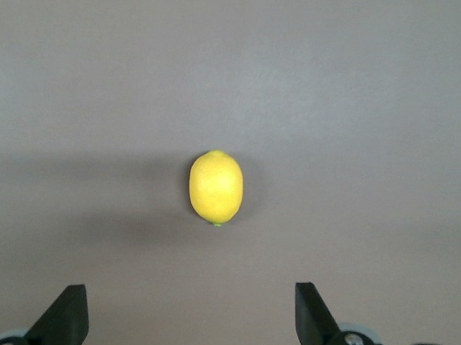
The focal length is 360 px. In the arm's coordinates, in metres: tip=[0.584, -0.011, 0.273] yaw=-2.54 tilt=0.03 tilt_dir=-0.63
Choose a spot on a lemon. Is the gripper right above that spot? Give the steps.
Lemon: at (216, 181)
Going straight down, the gripper lands at: (205, 198)
Gap right in the picture ≈ 0.012 m
Gap up in the picture ≈ 0.019 m
Picture right, in the arm's axes = (cos(yaw), sin(yaw)) = (cos(-2.54), sin(-2.54)) = (-0.824, -0.566)
Picture up, in the arm's axes = (-sin(yaw), cos(yaw)) = (0.566, -0.824)
Move = gap right · picture right + gap up · picture up = 0.012 · (-0.824, -0.566) + 0.019 · (0.566, -0.824) = (0.001, -0.022) m
Goal = tip + move = (0.584, -0.011) + (0.001, -0.022) = (0.585, -0.033) m
Distance to move = √(0.001² + (-0.022)²) = 0.022 m
Lined up (within 0.02 m)? 0.022 ≥ 0.02, so no
